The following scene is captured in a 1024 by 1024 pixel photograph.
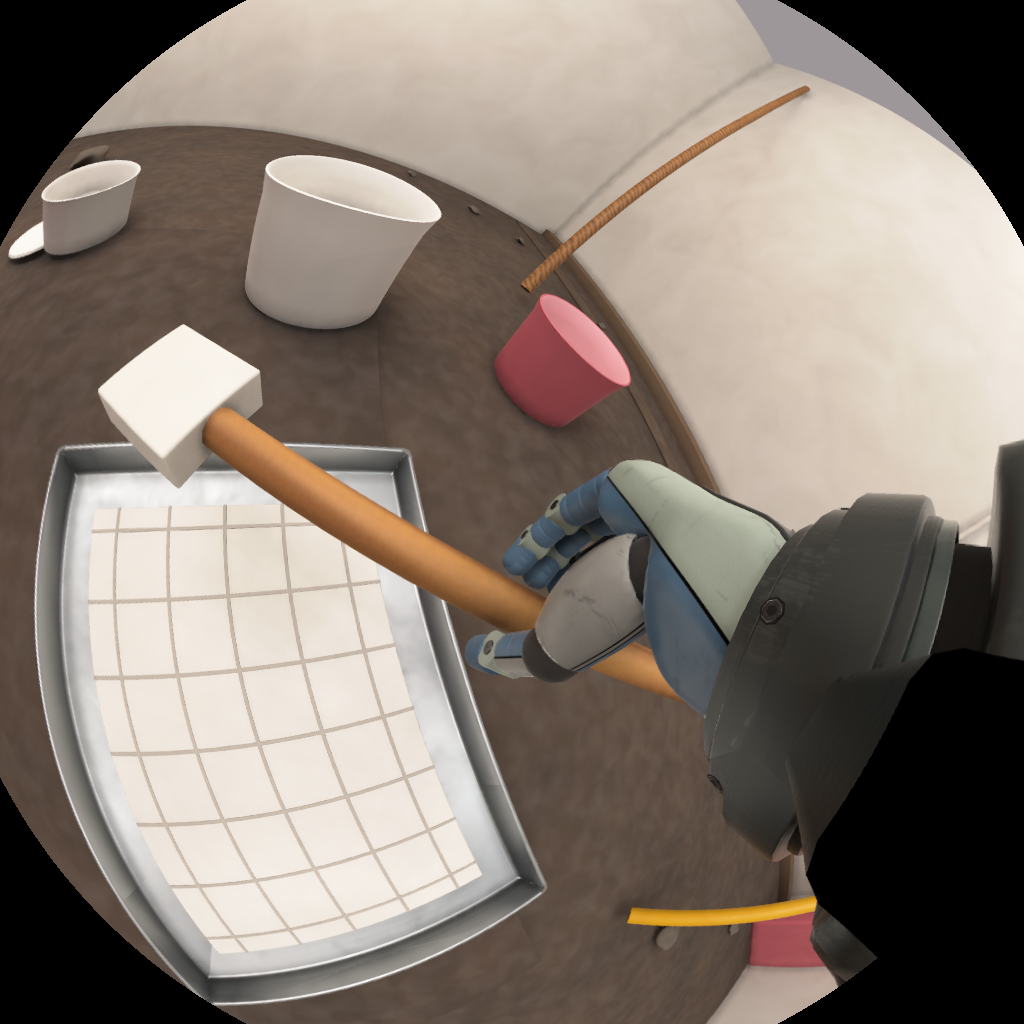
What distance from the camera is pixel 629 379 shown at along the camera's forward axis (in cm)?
66.8

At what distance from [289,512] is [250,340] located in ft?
0.956

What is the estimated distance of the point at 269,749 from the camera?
205mm

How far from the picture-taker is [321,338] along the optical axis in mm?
443

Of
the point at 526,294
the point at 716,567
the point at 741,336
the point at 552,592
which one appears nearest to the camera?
the point at 716,567

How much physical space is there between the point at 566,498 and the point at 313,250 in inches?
18.50

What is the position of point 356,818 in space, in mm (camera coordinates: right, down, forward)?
(-148, 291, 215)

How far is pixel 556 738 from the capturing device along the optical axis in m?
0.412

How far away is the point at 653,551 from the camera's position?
0.069m

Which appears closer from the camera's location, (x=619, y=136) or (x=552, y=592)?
(x=552, y=592)

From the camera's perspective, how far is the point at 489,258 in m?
1.032

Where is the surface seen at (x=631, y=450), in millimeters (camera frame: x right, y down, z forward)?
(344, -177, 950)

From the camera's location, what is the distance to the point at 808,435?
0.948 metres

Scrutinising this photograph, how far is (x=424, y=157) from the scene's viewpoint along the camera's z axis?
1176mm

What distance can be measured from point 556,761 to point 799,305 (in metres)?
1.695

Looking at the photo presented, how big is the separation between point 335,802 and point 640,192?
1.547 meters

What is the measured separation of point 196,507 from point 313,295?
13.17 inches

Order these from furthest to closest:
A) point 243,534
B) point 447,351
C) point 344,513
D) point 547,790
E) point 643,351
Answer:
point 643,351 → point 447,351 → point 547,790 → point 243,534 → point 344,513

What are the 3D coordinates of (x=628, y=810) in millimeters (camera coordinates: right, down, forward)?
(199, 509, 414)

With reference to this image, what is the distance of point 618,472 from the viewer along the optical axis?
0.351 feet

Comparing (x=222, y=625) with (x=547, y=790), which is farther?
(x=547, y=790)

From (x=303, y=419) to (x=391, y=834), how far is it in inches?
19.19

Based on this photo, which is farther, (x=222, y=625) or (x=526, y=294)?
(x=526, y=294)
